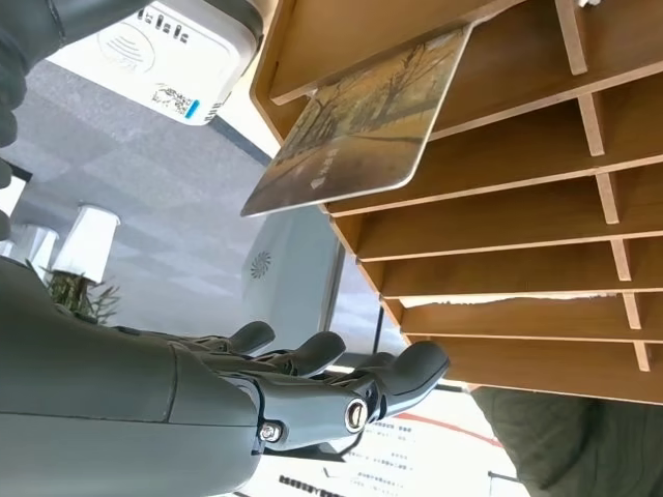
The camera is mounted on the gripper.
Along the viewing direction, how far away is the white card reader at (163, 47)?
=> 204 mm from the camera.
Depth estimate for the holder at (543, 260), please.
=> 182 mm or so.
Could you estimate how far the picture-printed card at (355, 124) is from the camera?
=> 120 mm.
the depth at pixel (312, 213)?
=> Maybe 1426 mm.
Looking at this photo, is pixel (524, 275) or pixel (400, 261) farther from where the picture was taken?
=> Pixel (400, 261) is the farther one.
What's the depth of pixel (362, 230) in this frame?
=> I'd say 212 mm.
Now find how far the picture-printed card at (355, 124) is from the holder at (543, 260).
=> They're about 107 mm apart.
Between pixel (305, 59) and pixel (146, 207), which is further from where the shot was taken?
=> Pixel (146, 207).
